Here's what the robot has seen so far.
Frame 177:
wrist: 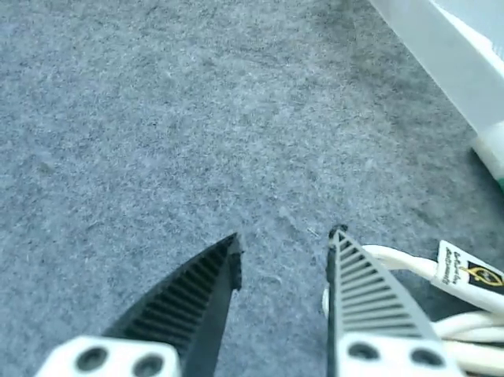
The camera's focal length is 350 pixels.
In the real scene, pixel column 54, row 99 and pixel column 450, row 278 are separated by 24 cm, point to point.
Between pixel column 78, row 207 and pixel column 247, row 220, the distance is 9 cm.
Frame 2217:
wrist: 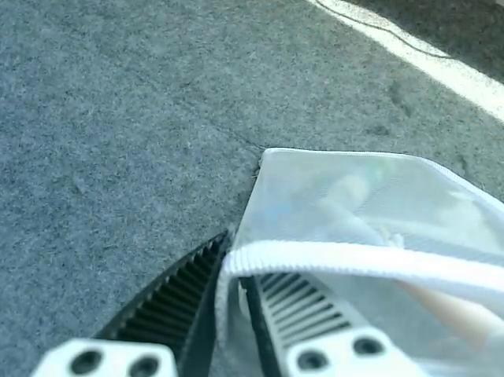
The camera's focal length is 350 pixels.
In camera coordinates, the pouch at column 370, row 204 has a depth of 28 cm.
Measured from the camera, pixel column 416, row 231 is 27 cm away.
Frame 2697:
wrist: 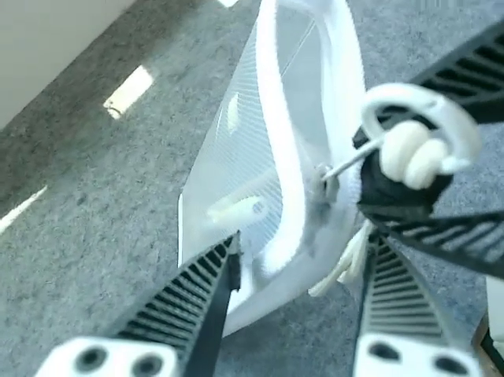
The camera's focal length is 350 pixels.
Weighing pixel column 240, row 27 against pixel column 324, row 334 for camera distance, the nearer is pixel column 324, row 334.
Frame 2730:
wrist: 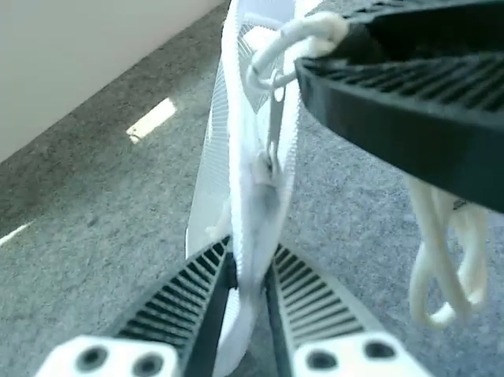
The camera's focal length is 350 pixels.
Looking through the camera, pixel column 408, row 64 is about 8 cm away.
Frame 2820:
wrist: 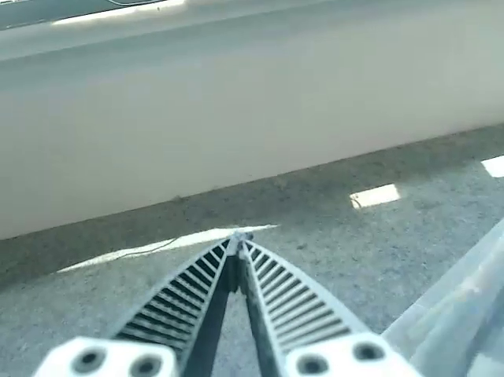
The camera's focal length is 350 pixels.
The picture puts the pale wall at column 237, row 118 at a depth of 51 cm.
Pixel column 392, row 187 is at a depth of 48 cm.
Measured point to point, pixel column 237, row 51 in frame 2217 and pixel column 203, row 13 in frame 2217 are 5 cm apart.
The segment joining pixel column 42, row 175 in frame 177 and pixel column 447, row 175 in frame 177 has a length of 22 cm.
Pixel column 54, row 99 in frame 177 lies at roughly 22 cm from the camera.
